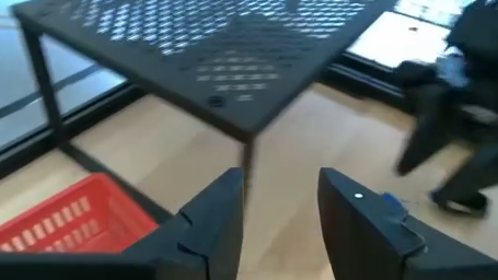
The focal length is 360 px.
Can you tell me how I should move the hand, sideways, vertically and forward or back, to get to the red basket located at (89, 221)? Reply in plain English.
Should be 0.138 metres to the left, 0.116 metres down and 0.143 metres forward.
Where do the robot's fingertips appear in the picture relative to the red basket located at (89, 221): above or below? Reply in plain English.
The robot's fingertips appear above the red basket located at (89, 221) in the picture.
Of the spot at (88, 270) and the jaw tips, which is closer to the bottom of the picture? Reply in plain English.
The spot at (88, 270) is nearer the bottom of the picture than the jaw tips.
